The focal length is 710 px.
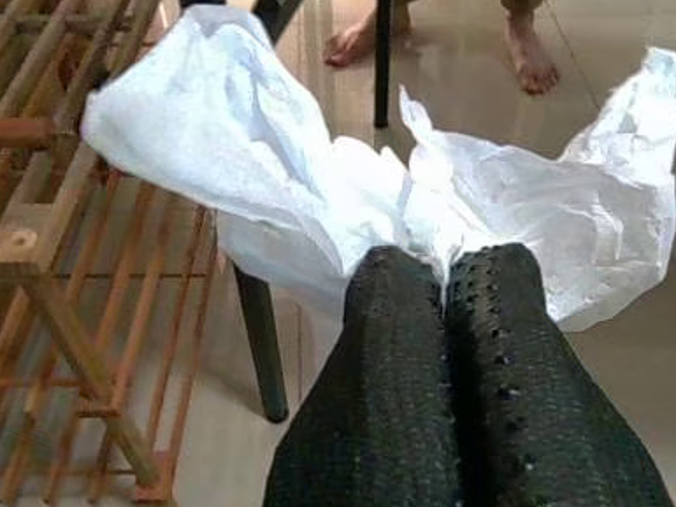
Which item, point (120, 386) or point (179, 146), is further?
point (120, 386)

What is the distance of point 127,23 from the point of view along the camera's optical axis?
2.003 ft

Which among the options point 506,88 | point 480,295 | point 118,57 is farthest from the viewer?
point 506,88

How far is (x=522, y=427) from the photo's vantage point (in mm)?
61

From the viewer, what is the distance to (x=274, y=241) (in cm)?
10.9

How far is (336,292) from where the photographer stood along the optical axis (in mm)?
105

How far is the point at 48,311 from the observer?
482 mm

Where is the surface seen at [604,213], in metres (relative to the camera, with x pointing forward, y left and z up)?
(0.116, -0.045, 0.007)

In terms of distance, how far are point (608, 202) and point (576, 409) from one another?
0.06 m

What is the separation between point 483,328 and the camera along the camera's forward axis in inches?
2.95

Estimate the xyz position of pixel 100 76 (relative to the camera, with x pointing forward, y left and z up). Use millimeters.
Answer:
(558, 185, 139)

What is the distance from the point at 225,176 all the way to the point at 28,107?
522 millimetres

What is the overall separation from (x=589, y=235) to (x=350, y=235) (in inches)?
1.68

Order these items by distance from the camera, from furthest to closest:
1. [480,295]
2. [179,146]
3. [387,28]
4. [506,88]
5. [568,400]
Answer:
[506,88] → [387,28] → [179,146] → [480,295] → [568,400]

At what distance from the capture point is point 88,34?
2.080 feet

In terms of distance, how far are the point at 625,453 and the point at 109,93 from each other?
0.08m

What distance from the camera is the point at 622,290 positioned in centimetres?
11.9

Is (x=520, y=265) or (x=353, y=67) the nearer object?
(x=520, y=265)

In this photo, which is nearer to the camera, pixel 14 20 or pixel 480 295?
pixel 480 295

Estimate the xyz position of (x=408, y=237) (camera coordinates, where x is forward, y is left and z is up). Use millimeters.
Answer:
(106, -11, 2)

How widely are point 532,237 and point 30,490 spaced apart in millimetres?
808

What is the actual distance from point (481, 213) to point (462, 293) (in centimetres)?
3.4

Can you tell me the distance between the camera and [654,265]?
11.8cm
